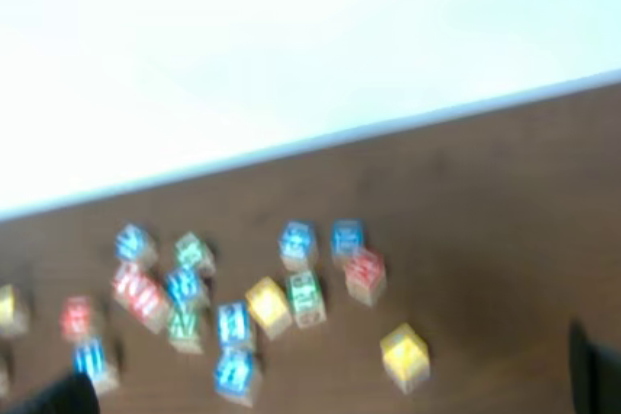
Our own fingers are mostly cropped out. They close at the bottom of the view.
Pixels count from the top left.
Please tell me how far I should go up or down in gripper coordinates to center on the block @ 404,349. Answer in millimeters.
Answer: Down by 195 mm
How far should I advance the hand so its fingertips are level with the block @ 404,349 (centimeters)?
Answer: Approx. 24.9 cm
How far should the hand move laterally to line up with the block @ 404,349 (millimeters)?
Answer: Right by 72 mm
